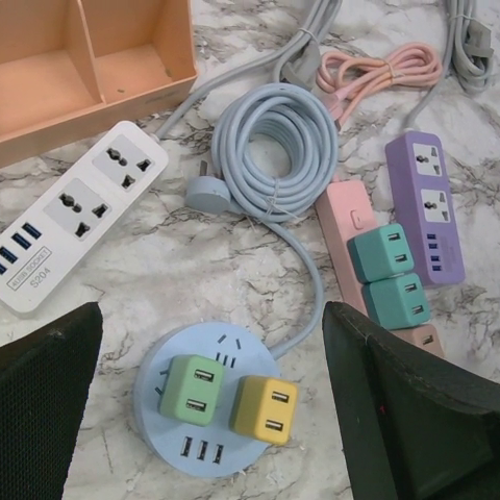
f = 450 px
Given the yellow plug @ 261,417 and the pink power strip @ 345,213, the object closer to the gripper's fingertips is the yellow plug.
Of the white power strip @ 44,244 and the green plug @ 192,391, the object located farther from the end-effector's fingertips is the white power strip.
